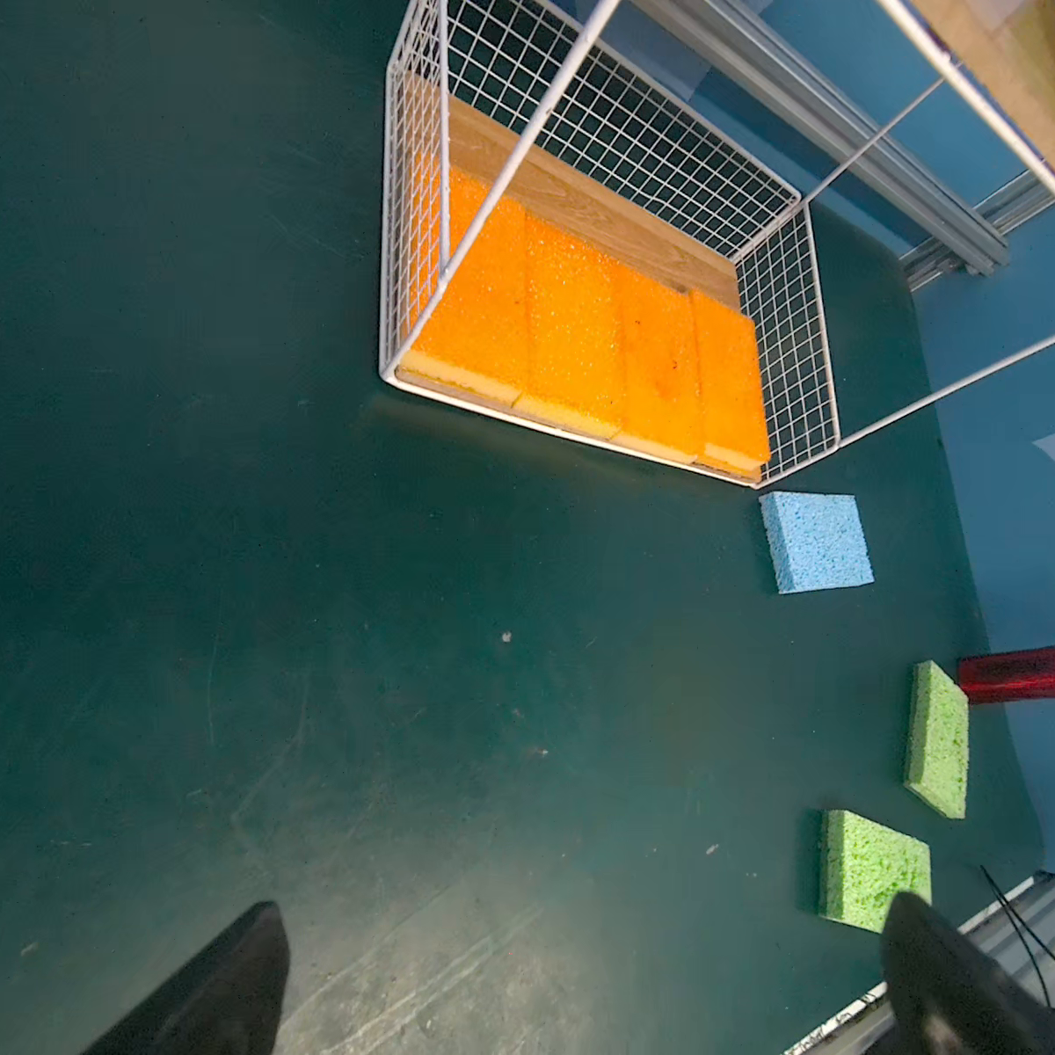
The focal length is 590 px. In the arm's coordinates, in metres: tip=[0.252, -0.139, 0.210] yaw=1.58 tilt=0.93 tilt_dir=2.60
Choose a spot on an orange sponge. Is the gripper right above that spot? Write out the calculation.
Orange sponge: pixel (734, 411)
Where the gripper would land: (308, 837)
Gap right in the image ≈ 0.249 m
Gap up in the image ≈ 0.257 m
Image right, in the arm's axes = (cos(yaw), sin(yaw)) = (cos(1.58), sin(1.58)) = (-0.009, 1.000)
Image up, in the arm's axes = (-sin(yaw), cos(yaw)) = (-1.000, -0.009)
Move = gap right × image right + gap up × image up = 0.249 × (-0.009, 1.000) + 0.257 × (-1.000, -0.009) = (-0.259, 0.247) m
New position = tip + move = (0.252, -0.139) + (-0.259, 0.247) = (-0.007, 0.108) m
Distance to move = √((-0.259)² + 0.247²) = 0.358 m
Lined up (within 0.02 m)? 0.358 ≥ 0.02, so no
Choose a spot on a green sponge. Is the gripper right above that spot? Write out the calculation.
Green sponge: pixel (875, 862)
Where the gripper would land: (308, 837)
Gap right in the image ≈ 0.393 m
Gap up in the image ≈ -0.038 m
Image right, in the arm's axes = (cos(yaw), sin(yaw)) = (cos(1.58), sin(1.58)) = (-0.009, 1.000)
Image up, in the arm's axes = (-sin(yaw), cos(yaw)) = (-1.000, -0.009)
Move = gap right × image right + gap up × image up = 0.393 × (-0.009, 1.000) + (-0.038) × (-1.000, -0.009) = (0.034, 0.393) m
New position = tip + move = (0.252, -0.139) + (0.034, 0.393) = (0.286, 0.254) m
Distance to move = √(0.034² + 0.393²) = 0.394 m
Lined up (within 0.02 m)? 0.394 ≥ 0.02, so no
